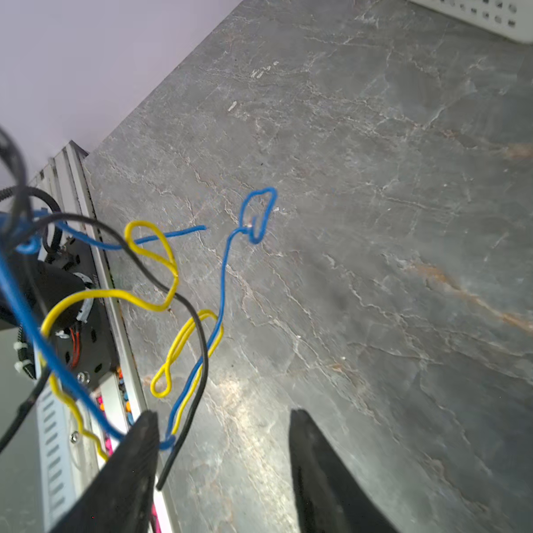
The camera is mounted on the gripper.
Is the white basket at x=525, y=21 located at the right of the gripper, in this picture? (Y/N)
Y

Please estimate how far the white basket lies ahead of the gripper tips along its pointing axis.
about 19.1 cm

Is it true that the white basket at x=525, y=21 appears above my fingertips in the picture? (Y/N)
Y

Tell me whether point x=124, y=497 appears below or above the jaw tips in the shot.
below

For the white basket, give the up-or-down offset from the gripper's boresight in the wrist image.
up by 13.1 cm

